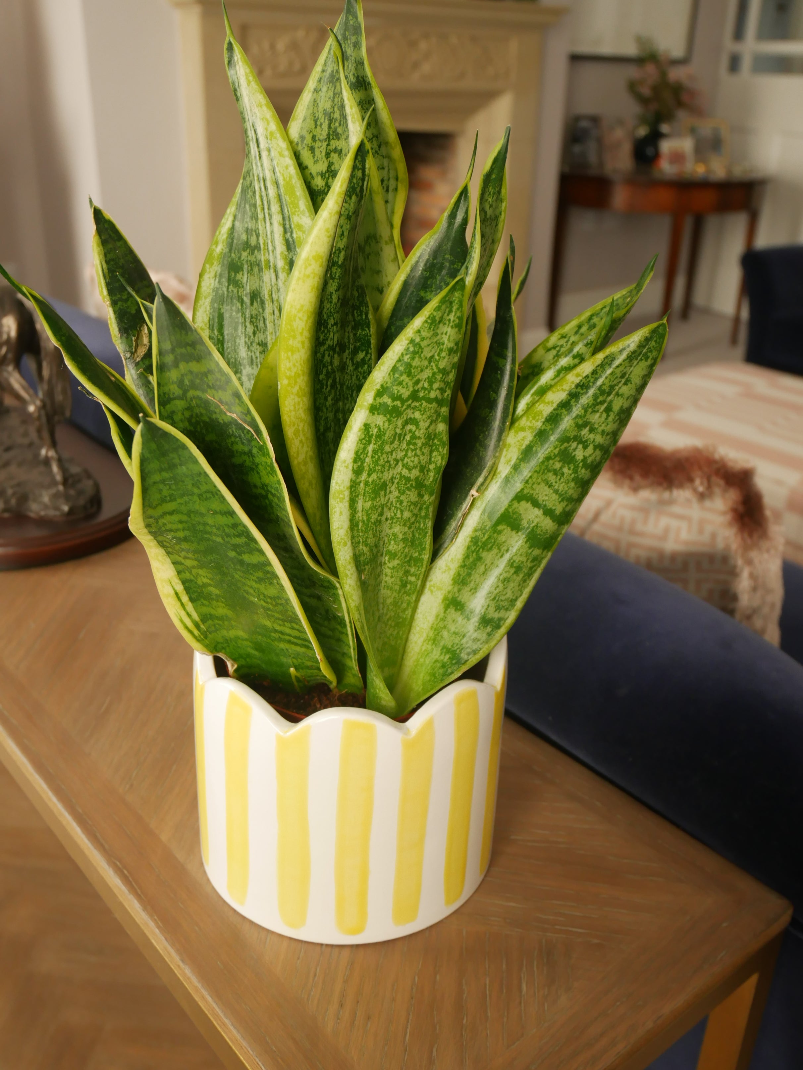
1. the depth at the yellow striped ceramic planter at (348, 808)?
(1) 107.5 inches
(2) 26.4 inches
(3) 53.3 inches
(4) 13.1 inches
2
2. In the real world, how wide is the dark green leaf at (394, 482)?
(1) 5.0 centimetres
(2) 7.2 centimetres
1
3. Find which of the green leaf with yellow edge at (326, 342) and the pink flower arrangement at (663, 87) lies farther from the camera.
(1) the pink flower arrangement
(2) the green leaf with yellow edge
1
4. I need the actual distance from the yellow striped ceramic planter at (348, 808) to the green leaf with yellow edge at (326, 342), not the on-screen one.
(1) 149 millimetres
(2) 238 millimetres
2
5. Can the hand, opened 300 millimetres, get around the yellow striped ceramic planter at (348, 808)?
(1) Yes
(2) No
1
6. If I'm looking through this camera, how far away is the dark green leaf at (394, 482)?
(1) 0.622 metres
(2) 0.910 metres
1
